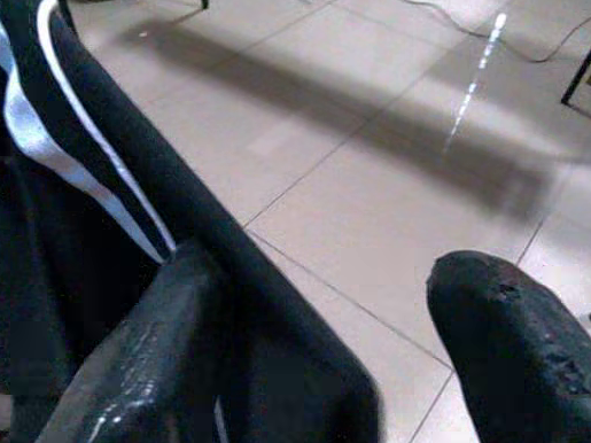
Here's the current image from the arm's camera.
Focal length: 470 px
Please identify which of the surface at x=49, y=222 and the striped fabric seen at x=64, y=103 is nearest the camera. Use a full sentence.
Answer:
Comparing the surface at x=49, y=222 and the striped fabric seen at x=64, y=103, the smaller distance from the camera belongs to the striped fabric seen at x=64, y=103.
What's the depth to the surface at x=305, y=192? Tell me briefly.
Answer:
The depth of the surface at x=305, y=192 is 44.6 in.
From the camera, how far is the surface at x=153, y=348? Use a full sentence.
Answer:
From the lens, the surface at x=153, y=348 is about 2.5 in away.
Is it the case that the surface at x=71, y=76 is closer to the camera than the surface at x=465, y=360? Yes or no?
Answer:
no
